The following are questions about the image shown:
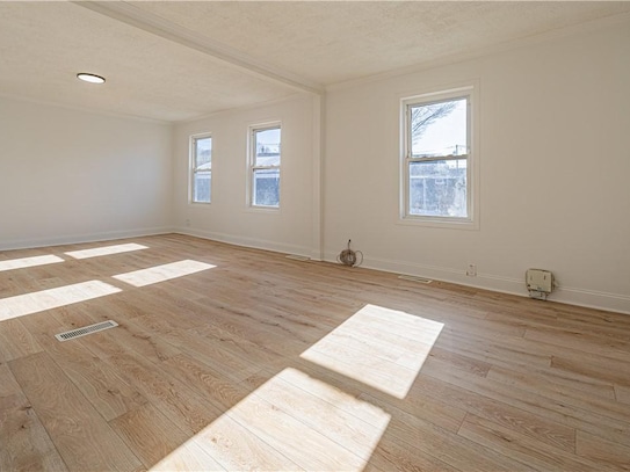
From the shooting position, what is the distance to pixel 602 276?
3.04 meters

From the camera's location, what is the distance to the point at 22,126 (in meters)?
5.89

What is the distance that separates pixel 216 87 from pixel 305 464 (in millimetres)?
5176

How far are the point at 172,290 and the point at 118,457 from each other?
2.40m

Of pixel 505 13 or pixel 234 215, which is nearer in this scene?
pixel 505 13

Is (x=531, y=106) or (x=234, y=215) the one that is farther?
(x=234, y=215)

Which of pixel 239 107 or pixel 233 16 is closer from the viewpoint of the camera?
pixel 233 16

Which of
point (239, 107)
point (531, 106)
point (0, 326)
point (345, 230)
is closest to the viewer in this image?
point (0, 326)

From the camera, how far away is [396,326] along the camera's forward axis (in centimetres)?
267

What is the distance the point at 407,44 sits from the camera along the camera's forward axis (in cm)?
354

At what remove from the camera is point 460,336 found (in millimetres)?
2468

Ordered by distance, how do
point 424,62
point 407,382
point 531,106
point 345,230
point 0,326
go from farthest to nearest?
point 345,230
point 424,62
point 531,106
point 0,326
point 407,382

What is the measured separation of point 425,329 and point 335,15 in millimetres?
2769

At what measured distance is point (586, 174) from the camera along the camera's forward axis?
3.07 metres

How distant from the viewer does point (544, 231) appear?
332 centimetres

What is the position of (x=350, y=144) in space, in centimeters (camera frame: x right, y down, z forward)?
(51, -128, 479)

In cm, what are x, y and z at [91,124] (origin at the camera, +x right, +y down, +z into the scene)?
(-429, -214, 670)

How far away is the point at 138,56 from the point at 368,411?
14.6 ft

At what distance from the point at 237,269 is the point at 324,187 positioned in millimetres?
1755

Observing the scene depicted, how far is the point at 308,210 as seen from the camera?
215 inches

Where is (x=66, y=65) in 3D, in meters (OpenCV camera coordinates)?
(-3.09, -2.13, 4.36)

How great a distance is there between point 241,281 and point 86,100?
4.67m

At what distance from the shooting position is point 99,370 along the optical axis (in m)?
2.01
